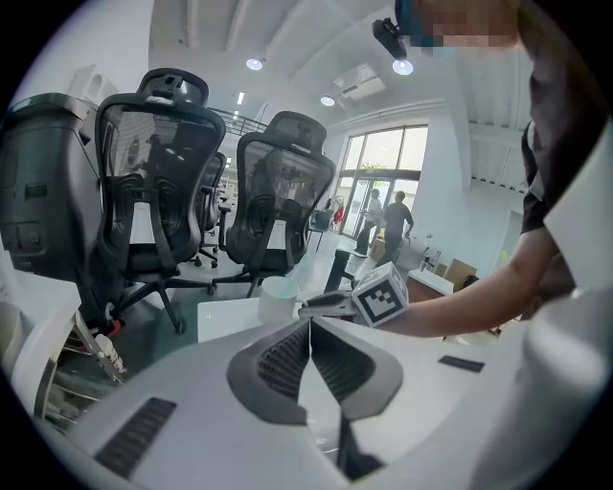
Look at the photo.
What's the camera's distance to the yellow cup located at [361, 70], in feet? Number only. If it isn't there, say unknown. unknown
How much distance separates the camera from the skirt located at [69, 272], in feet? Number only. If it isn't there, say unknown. unknown
